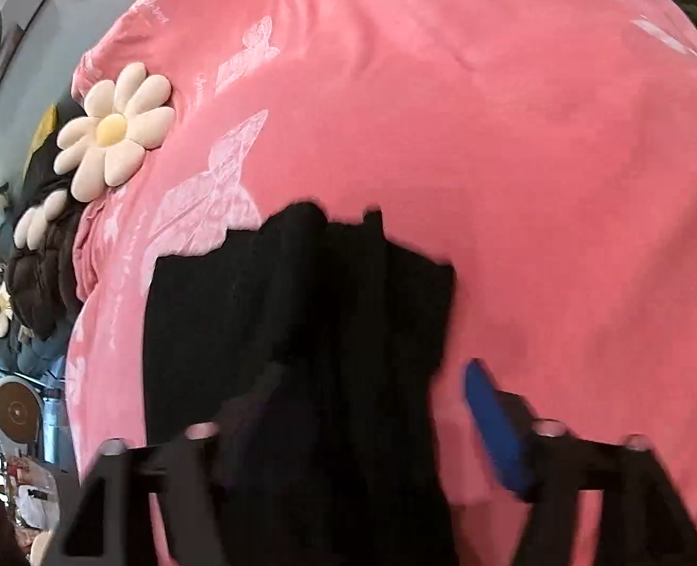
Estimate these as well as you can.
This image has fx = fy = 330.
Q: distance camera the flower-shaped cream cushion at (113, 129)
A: 80.4 centimeters
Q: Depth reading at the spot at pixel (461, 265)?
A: 19.3 centimeters
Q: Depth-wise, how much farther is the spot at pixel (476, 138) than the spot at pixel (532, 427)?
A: 16.0 centimeters
